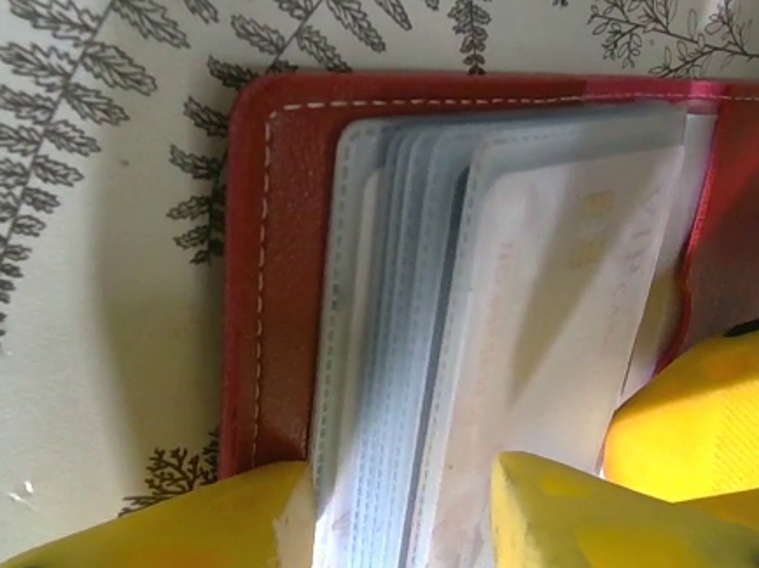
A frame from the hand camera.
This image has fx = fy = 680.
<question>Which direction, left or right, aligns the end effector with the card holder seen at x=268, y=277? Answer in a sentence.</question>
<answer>For alignment with the card holder seen at x=268, y=277, the direction of travel is left.</answer>
